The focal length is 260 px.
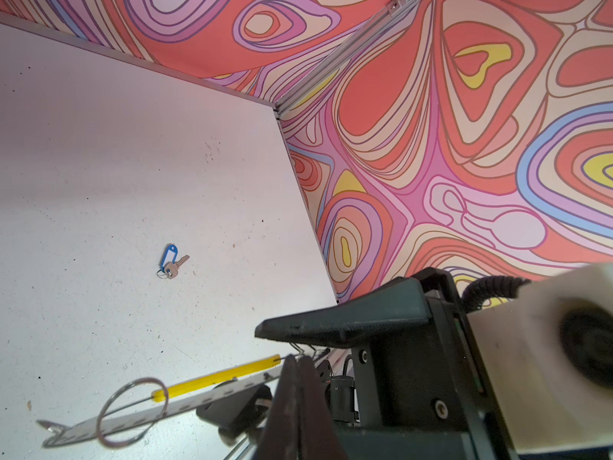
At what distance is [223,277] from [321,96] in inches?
24.35

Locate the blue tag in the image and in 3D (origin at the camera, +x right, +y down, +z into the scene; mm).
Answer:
(169, 263), at (-246, 56, 450)

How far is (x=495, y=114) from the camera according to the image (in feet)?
1.936

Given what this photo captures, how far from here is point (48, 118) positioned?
0.369 m

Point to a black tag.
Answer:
(236, 407)

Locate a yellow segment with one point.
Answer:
(217, 378)

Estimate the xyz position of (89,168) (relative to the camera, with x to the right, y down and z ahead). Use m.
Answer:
(-0.346, -0.091, 0.393)

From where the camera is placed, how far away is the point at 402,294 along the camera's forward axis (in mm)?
125

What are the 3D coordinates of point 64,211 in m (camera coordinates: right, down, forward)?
(-0.349, -0.025, 0.355)

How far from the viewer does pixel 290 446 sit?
0.059 metres

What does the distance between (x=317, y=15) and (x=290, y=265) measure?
0.585 m

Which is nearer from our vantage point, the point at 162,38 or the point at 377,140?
the point at 162,38

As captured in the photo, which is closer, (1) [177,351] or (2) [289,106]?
(1) [177,351]

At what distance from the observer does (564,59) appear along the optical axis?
1.707ft

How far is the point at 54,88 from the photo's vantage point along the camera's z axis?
38.6 centimetres

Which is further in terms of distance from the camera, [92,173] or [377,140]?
[377,140]

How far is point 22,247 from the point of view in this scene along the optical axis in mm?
313

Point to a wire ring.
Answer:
(132, 413)

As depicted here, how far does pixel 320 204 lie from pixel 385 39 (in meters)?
0.469

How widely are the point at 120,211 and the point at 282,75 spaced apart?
59.0cm

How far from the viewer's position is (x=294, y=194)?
804mm
